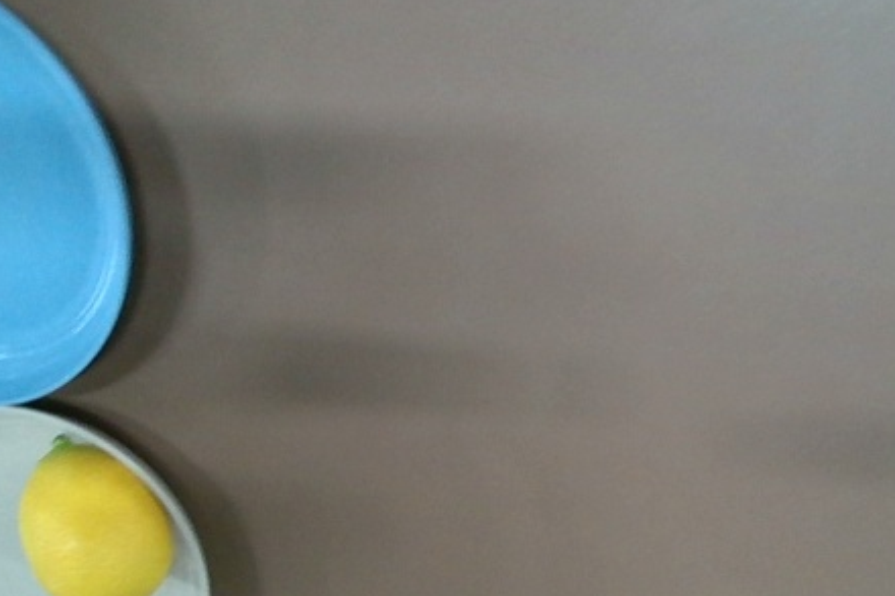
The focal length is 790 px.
Operator: Quick check: width of the lemon?
Robot: 77 millimetres.
Operator: Distance of the lemon from the lens?
Robot: 361 millimetres.
